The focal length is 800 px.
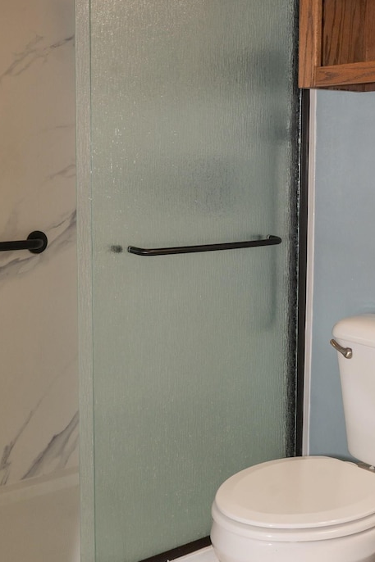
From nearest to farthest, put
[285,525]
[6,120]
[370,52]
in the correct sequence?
[285,525] → [370,52] → [6,120]

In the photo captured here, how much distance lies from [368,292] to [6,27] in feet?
4.63

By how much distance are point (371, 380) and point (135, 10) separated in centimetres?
113

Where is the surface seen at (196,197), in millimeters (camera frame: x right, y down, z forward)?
(25, -233, 2216)

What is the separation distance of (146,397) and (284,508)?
20.3 inches

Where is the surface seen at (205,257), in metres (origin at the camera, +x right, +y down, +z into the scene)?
(0.05, -0.07, 2.26)

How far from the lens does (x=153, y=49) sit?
2.06 m

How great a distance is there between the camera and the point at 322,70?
78.1 inches

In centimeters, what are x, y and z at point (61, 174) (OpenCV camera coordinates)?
(-43, -36, 271)

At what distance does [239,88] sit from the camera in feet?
7.45

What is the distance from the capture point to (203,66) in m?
2.17

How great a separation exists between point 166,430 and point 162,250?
0.51 m

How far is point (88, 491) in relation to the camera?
212 centimetres

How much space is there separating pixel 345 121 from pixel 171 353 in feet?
2.79

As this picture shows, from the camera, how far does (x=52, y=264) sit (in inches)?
107

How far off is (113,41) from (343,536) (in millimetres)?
1290

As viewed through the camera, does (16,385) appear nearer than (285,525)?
No

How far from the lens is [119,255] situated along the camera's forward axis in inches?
81.4

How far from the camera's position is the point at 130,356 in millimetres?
2141

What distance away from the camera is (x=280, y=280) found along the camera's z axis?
2.47 meters

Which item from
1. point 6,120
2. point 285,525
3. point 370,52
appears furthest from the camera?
point 6,120

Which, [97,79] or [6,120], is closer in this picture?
[97,79]

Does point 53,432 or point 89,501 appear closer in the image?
point 89,501
